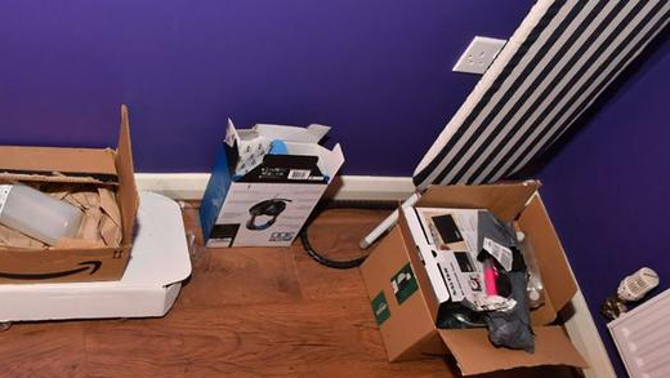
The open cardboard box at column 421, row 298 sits 2.4 m from the camera.
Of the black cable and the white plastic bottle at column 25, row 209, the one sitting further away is the black cable.
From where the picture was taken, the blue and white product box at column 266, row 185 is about 2.4 m away.
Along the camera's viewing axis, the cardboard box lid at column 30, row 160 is 2.3 m out.
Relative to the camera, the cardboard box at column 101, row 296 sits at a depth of 2.3 m.
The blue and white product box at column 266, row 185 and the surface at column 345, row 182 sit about 0.5 m from each other.
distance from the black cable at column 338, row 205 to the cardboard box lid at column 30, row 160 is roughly 1.0 m
